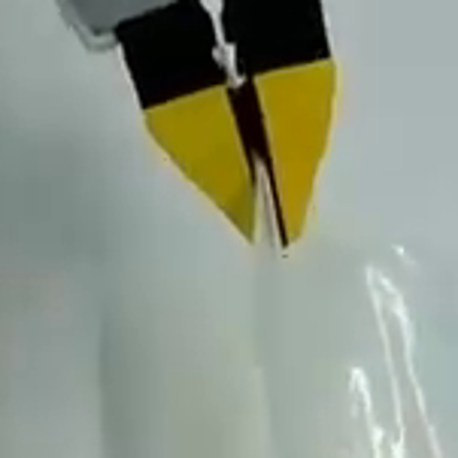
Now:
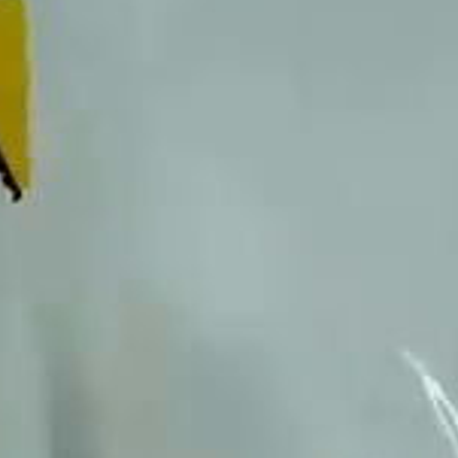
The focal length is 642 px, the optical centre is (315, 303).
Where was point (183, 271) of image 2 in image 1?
[341, 221]
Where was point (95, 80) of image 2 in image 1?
hidden
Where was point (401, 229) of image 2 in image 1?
out of view
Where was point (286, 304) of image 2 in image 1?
[426, 245]
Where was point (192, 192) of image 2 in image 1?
[339, 159]
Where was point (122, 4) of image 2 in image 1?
hidden
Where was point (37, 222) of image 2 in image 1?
hidden
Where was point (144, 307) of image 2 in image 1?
[313, 250]
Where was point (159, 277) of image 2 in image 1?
[322, 226]
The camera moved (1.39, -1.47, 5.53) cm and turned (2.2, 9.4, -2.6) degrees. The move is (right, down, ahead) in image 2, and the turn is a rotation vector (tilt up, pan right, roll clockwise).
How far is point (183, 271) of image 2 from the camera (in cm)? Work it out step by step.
Match in image 1: (341, 221)
Lens distortion: small
Corrected for the turn = (341, 221) rotated by (-2.2, -9.4, 2.6) degrees = (239, 244)
Disparity in x = 239 - 183 = 56 px
Pixels from centre = 239 - 315 = -76 px
Depth = (focal length * move right - pixels from centre * move ahead) / disparity = (642 * 1.39 - (-76) * 5.53) / 56 = (892.38 - (-420.28)) / 56 = 1312.66 / 56 = 23.4 cm
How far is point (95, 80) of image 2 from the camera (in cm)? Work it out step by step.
Match in image 1: hidden, so can't triangulate
Depth by eye ≈ 28.2 cm
